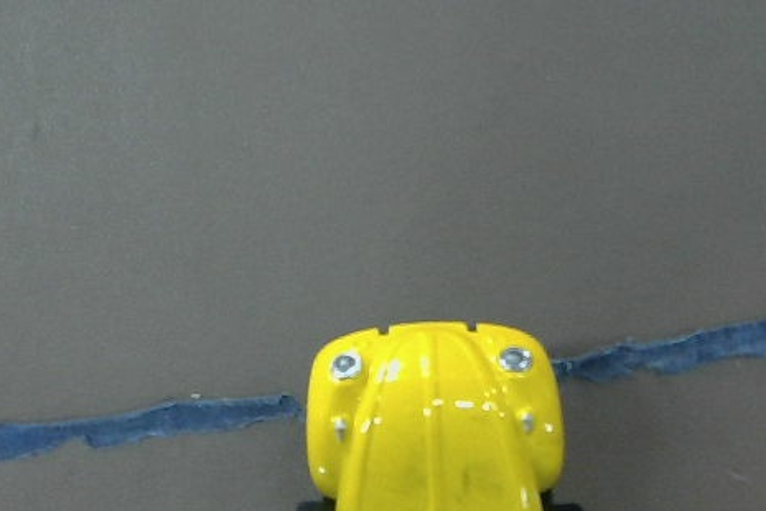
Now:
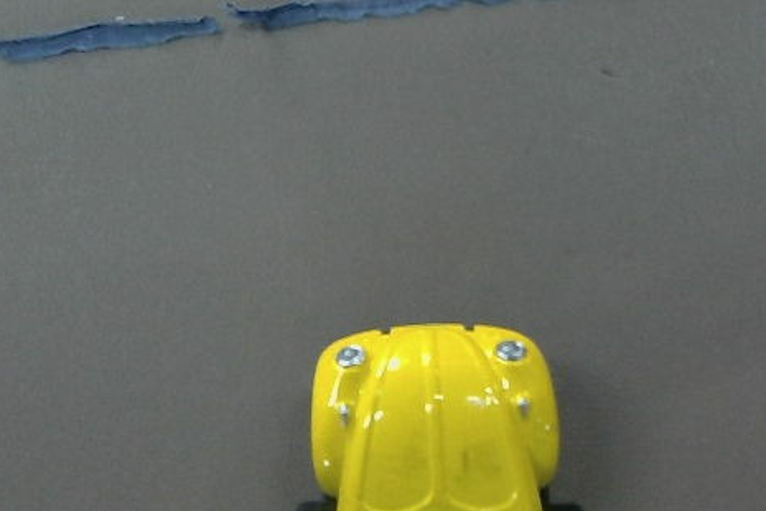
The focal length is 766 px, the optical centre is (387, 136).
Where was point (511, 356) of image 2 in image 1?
moved
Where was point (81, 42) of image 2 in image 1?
[159, 425]
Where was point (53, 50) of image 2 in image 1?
[132, 435]
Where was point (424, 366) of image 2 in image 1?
moved
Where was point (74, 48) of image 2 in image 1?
[153, 434]
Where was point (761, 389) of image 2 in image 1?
out of view
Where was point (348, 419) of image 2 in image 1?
moved
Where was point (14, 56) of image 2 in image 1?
[93, 442]
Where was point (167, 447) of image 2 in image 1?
out of view
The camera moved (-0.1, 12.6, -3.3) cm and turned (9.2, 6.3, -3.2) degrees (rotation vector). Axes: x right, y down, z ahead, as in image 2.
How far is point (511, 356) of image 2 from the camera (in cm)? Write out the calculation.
Same point in image 1: it moved, so can't triangulate
Estimated depth ≈ 14.3 cm
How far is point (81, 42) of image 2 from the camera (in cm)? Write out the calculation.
Same point in image 1: (159, 425)
Lens distortion: small
Without the rotation = (159, 425) rotated by (-9.2, -6.3, 3.2) degrees = (19, 575)
Disparity in y = 575 - 42 = 533 px
Pixels from centre = 575 - 136 = 439 px
Depth = (focal length * move down - pixels from centre * move ahead) / disparity = (766 * 12.6 - 439 * (-3.3)) / 533 = (9651.6 - (-1448.7)) / 533 = 11100.3 / 533 = 20.8 cm
